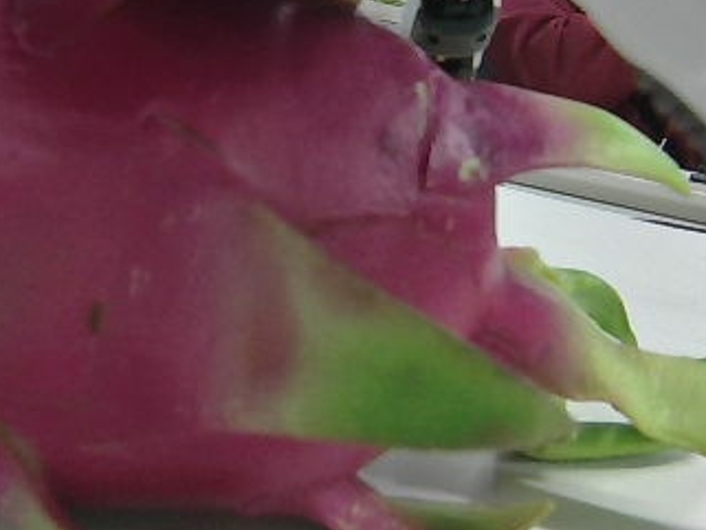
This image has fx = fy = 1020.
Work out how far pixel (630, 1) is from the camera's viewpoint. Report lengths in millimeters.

Estimated at 85mm.

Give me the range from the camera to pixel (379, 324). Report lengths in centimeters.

It's about 15.9cm away.

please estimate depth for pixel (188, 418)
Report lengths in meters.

That's 0.158m.

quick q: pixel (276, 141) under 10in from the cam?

Yes

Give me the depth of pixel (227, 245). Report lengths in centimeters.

Looks like 15.1cm.

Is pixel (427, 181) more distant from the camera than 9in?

No

